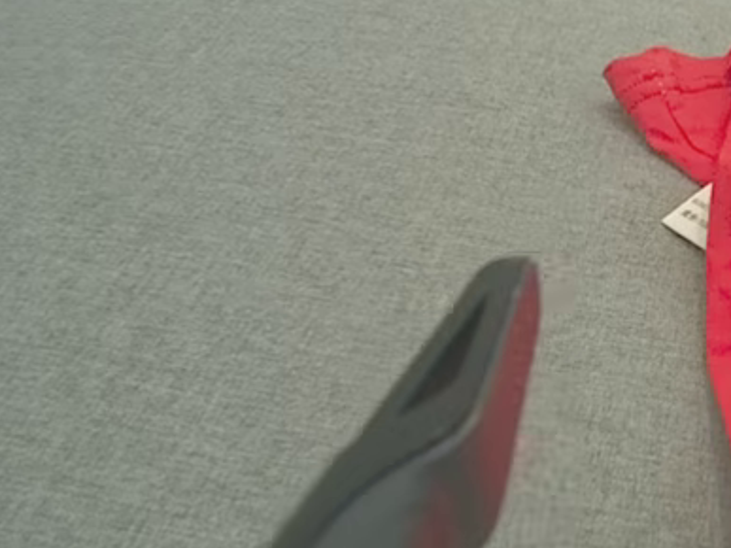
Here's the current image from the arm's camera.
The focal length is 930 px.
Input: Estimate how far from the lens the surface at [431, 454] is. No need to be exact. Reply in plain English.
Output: Judging by eye, the surface at [431, 454] is 3 inches from the camera.
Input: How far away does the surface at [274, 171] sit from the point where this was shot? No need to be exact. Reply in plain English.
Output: The range from the camera to the surface at [274, 171] is 11 inches.
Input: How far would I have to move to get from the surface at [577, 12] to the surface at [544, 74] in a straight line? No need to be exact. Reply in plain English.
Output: As the crow flies, the surface at [577, 12] to the surface at [544, 74] is 2 inches.
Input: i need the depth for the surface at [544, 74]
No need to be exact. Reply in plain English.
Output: The camera is separated from the surface at [544, 74] by 12 inches.
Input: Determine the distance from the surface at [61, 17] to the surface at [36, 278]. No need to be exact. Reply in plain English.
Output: The distance of the surface at [61, 17] from the surface at [36, 278] is about 5 inches.
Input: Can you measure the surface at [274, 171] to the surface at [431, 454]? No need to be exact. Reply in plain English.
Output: The direct distance between the surface at [274, 171] and the surface at [431, 454] works out to 8 inches.
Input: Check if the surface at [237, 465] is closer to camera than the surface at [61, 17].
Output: Yes
